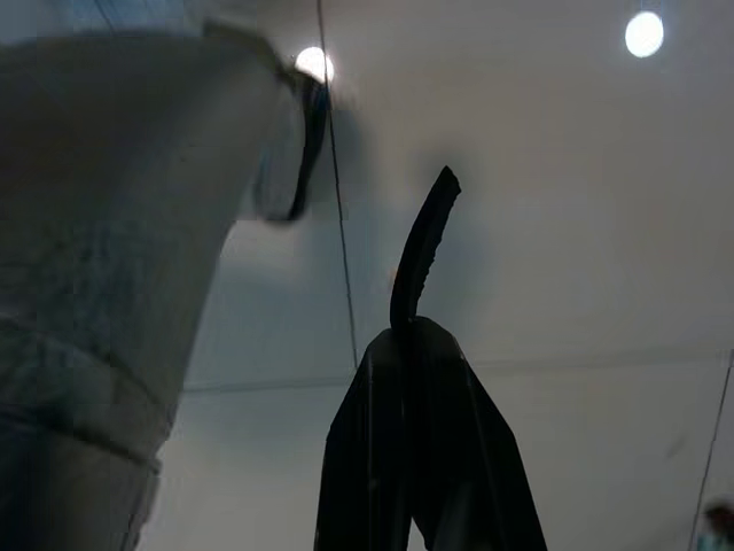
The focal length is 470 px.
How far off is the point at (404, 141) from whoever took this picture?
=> The camera is 56.0 cm from the point at (404, 141).
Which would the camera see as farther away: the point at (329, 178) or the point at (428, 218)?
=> The point at (329, 178) sits farther back.
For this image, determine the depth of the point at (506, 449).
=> I'd estimate 7.1 cm.
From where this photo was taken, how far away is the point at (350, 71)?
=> Roughly 53.9 cm from the viewpoint.
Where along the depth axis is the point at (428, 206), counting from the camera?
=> Estimated at 9.7 cm.
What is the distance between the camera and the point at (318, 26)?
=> That's 52.5 cm.
